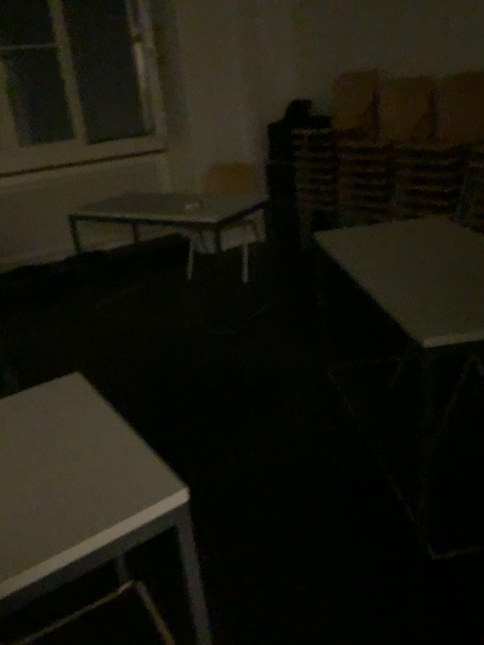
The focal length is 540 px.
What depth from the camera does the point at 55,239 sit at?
181 inches

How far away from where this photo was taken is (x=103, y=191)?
4.71m

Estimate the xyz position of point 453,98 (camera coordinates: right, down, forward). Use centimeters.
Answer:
(140, -143, 357)

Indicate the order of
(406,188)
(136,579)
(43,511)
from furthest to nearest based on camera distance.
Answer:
(406,188) > (136,579) > (43,511)

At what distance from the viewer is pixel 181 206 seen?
3.47 meters

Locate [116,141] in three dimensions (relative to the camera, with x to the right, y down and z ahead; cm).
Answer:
(-108, -151, 470)

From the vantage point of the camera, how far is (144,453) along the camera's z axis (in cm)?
108

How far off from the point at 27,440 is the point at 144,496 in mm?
341

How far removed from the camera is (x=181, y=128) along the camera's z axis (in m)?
4.67

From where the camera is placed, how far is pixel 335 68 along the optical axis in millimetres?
4512

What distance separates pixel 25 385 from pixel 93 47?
2963mm

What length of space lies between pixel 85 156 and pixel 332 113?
83.2 inches

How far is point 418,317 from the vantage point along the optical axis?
155cm

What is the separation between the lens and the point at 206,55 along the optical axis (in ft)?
14.5

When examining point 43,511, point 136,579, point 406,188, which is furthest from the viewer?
point 406,188

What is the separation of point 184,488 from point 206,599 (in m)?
0.77

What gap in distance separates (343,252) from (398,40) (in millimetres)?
2554

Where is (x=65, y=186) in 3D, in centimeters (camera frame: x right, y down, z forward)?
(-147, -108, 456)

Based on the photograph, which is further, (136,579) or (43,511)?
(136,579)

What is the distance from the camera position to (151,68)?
4.59 metres

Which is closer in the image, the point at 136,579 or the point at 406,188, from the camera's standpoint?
the point at 136,579

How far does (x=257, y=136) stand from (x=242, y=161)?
0.98 feet
